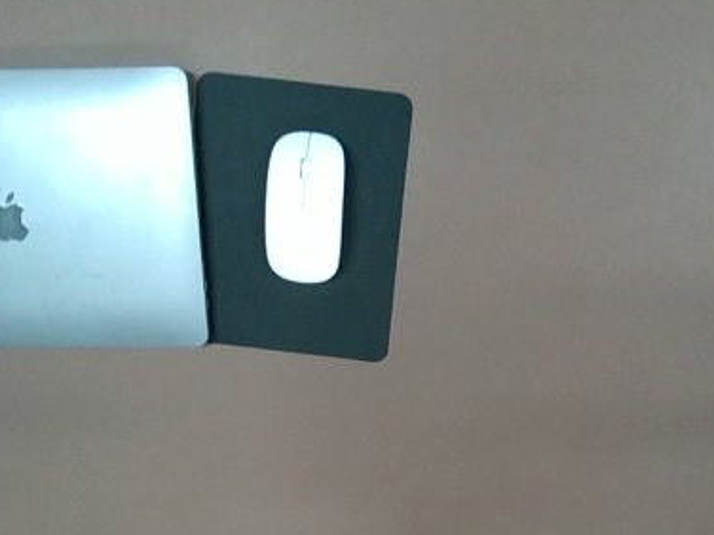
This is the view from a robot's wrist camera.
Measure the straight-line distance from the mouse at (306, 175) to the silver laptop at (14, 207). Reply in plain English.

In the real scene, the mouse at (306, 175) and the silver laptop at (14, 207) are separated by 23.3 cm, point to point.

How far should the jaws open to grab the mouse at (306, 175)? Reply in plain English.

Side to side, the width of the mouse at (306, 175) is about 6.0 cm.

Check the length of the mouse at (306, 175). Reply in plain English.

The real-world length of the mouse at (306, 175) comes to approximately 11.3 cm.

